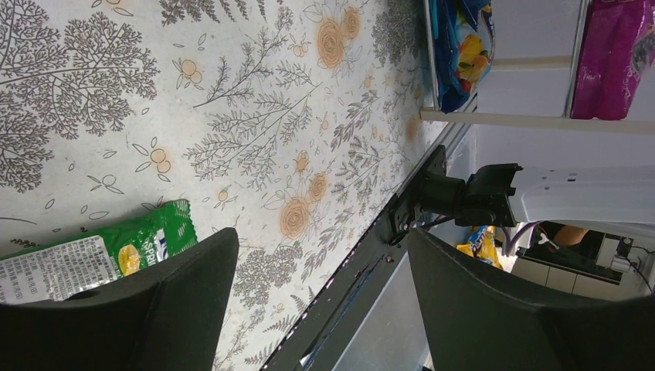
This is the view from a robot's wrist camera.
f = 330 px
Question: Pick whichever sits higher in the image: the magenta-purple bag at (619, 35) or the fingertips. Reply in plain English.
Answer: In the image, the magenta-purple bag at (619, 35) appears higher than the fingertips.

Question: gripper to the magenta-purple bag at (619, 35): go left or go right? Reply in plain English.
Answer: The magenta-purple bag lies to the gripper's right.

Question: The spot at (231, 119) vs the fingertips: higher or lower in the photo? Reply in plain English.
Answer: In the photo, the spot at (231, 119) appears higher than the fingertips.

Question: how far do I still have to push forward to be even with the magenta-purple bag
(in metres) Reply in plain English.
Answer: Projected onto the approach axis, the distance from the fingertips to the magenta-purple bag comes to 0.241 m.

